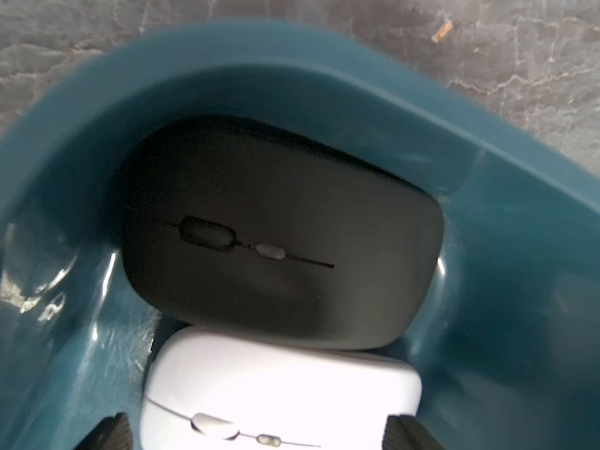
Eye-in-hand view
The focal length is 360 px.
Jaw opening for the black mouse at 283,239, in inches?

Approx. 2.2 inches

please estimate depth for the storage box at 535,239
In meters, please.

Approx. 0.103 meters

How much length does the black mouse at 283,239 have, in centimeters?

Approx. 10.4 centimeters

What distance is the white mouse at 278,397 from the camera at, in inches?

Approx. 4.7 inches

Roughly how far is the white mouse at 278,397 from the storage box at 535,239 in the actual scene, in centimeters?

Approx. 9.0 centimeters

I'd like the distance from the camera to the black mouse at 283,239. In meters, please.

Approx. 0.105 meters

